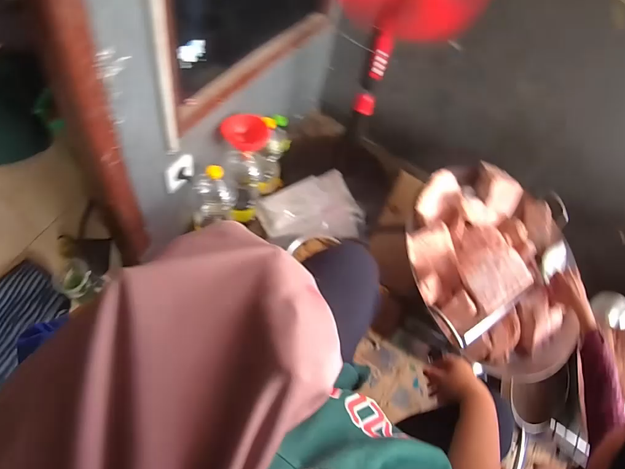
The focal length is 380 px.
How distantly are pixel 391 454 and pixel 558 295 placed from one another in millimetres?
814

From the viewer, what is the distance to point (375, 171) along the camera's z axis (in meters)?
1.330

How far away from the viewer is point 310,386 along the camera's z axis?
0.432 feet

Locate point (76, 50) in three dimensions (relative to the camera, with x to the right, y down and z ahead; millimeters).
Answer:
(-303, -257, 395)

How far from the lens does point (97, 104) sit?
1.618 ft

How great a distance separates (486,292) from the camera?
770mm

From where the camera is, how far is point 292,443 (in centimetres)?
21.7

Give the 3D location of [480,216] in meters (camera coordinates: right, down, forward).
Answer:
(0.433, -0.046, 0.901)

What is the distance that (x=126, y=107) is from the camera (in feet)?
1.832

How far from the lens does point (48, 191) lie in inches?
37.81

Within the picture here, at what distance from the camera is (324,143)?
3.845ft

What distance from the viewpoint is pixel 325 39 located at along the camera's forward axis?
3.673 ft

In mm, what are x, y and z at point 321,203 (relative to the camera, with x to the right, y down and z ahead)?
(28, -95, 1188)
